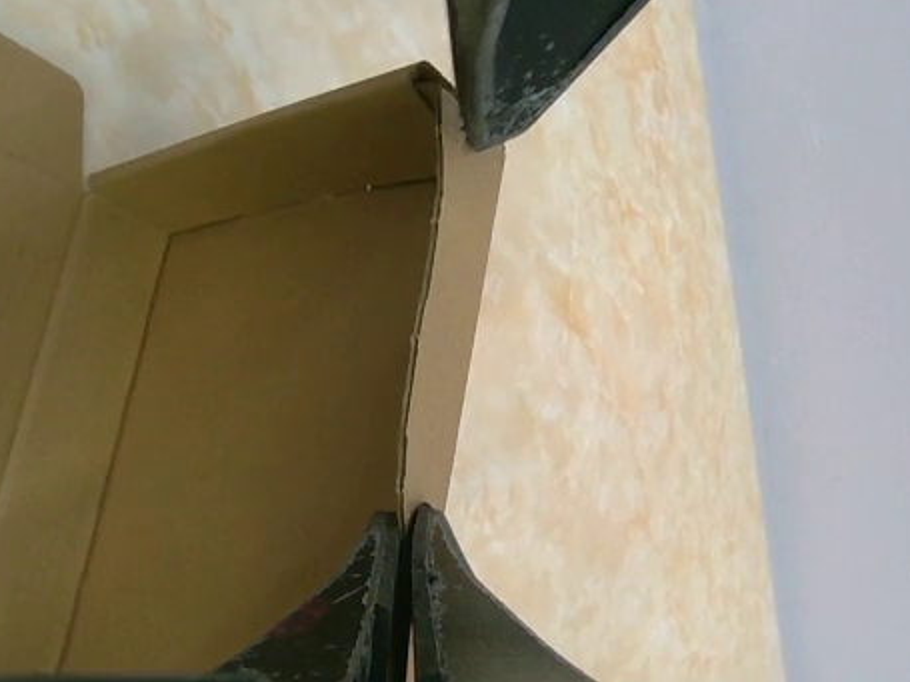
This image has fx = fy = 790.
Prompt: how far do I still have to push forward to be even with the cardboard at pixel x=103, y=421
Response: roughly 71 mm

Prompt: Which direction and how far sideways to align the fingertips with the cardboard?
Response: left by 94 mm

